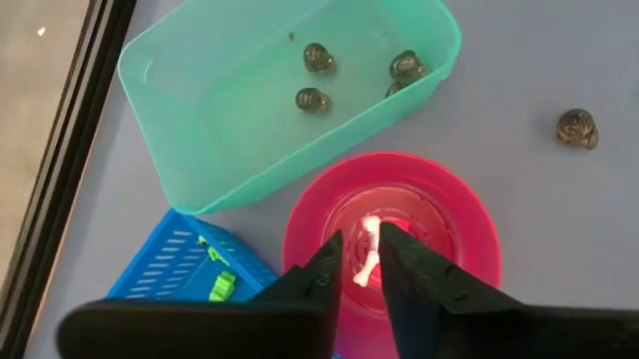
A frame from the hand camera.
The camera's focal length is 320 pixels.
What's the camera depth reading for the pink bowl at <438, 199>? Use a full sentence.
Answer:
The camera is separated from the pink bowl at <438, 199> by 203 mm.
What's the camera depth reading for pixel <264, 225>? Use a full sentence.
Answer:
The camera is separated from pixel <264, 225> by 245 mm.
What's the camera depth reading for the green trinket at <222, 287>? Use a full sentence.
Answer:
The camera is separated from the green trinket at <222, 287> by 229 mm.
What's the camera depth reading for pixel <602, 100>? Use a full sentence.
Answer:
The camera is separated from pixel <602, 100> by 197 mm.
What's the camera depth reading for pixel <241, 228>? Use a full sentence.
Answer:
The camera is separated from pixel <241, 228> by 249 mm.
What's the camera depth reading for pixel <249, 108>? Use a full sentence.
Answer:
The camera is separated from pixel <249, 108> by 258 mm.
Pixel <81, 205> — depth? Use a full sentence.
Answer:
The range from the camera to pixel <81, 205> is 290 mm.
Pixel <453, 179> is how far from the camera? Use a full sentence.
Answer:
From the viewpoint of this photo, pixel <453, 179> is 172 mm away.
